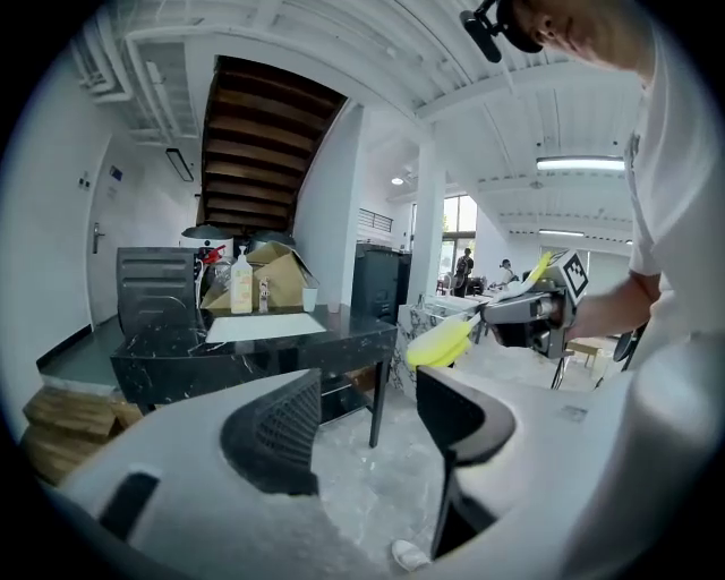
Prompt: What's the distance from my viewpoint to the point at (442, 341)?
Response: Approximately 0.20 metres.

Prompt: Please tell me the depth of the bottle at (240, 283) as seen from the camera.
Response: Maybe 0.69 metres.

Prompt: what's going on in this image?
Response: A fisheye view of a bright white indoor space with a black marbled table, a wooden staircase overhead, and a person in white at the right holding a gripper device with yellow fingers.

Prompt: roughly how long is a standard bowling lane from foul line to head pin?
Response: It's 60 feet, or about 18.3 metres.

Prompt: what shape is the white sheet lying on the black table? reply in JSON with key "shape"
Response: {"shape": "rectangular"}

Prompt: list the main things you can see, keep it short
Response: table, white pump bottle, cardboard box, chair, staircase, door, person, yellow-fingered gripper

